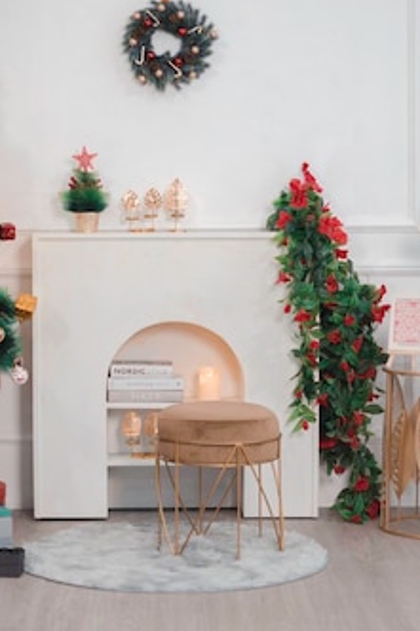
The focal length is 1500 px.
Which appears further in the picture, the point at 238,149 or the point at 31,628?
the point at 238,149

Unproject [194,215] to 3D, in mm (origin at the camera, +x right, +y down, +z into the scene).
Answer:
(-59, -387, 5801)

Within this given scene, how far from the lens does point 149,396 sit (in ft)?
18.2

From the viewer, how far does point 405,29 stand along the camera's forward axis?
582 cm

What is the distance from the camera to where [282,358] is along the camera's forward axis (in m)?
5.57

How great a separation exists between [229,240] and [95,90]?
2.65ft

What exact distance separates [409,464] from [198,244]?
1111mm

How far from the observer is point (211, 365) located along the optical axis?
5784 millimetres

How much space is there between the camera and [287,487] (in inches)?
221

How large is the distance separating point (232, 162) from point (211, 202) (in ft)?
0.57

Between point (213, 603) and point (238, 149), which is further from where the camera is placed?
point (238, 149)

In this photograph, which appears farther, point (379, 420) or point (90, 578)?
point (379, 420)

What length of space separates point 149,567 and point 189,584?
247 mm

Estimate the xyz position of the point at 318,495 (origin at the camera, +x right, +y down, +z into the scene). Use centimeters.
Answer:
(41, 68, 575)

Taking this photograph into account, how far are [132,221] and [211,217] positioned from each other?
311 millimetres

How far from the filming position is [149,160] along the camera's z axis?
579 centimetres

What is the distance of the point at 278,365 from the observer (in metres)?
5.57

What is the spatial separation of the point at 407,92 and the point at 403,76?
61 millimetres

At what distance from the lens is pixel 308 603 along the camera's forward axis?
14.6ft

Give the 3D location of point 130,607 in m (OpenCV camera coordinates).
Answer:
(-0.23, 0.85, 4.40)

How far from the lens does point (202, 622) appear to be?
424 centimetres
